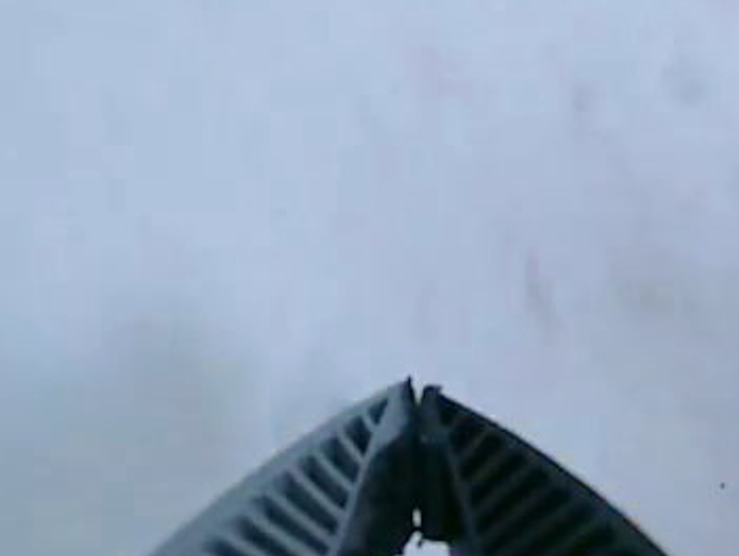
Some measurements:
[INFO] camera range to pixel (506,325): 171 millimeters
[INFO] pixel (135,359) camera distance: 179 millimeters
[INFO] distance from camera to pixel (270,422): 174 millimeters
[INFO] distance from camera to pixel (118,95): 188 millimeters
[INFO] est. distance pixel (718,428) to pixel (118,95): 128 millimeters
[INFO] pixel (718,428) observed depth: 164 millimeters
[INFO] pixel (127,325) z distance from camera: 180 millimeters
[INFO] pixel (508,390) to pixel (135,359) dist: 68 millimeters
